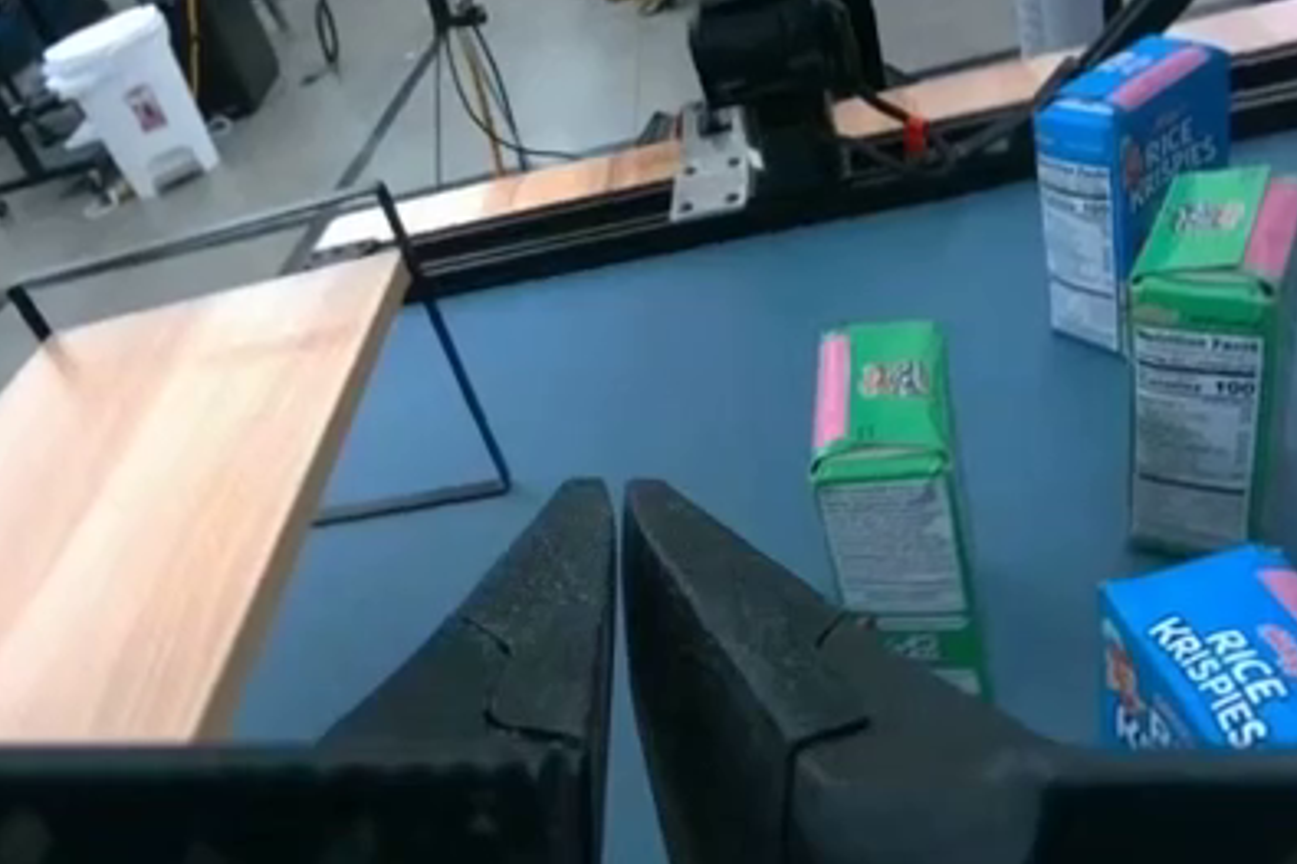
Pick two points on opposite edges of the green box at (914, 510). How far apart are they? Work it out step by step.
Physical size ≈ 4.0 cm
Opposite edges: (824, 522), (964, 504)
Apparent size = √((964 − 824)² + (522 − 504)²) = 141 px
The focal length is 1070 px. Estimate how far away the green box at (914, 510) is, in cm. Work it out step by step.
Distance = focal length × physical size / apparent size = 1070 × 4.0 / 141 = 30.4 cm
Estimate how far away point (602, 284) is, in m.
0.692
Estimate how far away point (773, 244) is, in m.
0.665
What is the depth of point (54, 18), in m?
4.239
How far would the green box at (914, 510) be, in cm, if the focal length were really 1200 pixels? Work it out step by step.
Distance = focal length × physical size / apparent size = 1200 × 4.0 / 141 = 34.0 cm
